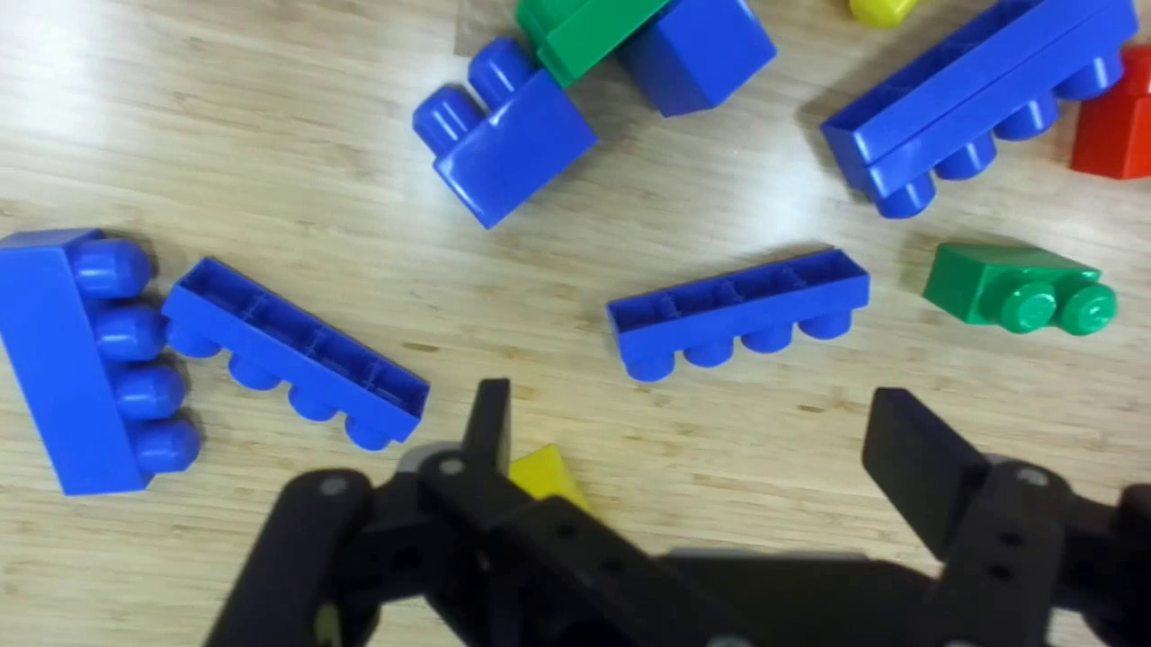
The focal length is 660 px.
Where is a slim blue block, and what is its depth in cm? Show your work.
Location: (736, 311)
Edge pixels: (617, 345), (869, 284)
Size in pixels = √((869 - 617)² + (345 - 284)²) = 259 px
Actual size ≈ 12.7 cm
Distance = focal length · actual size / size in pixels = 660 · 12.7 / 259 = 32.4 cm
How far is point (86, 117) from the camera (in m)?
0.288
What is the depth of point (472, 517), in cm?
10.0
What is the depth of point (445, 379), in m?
0.359
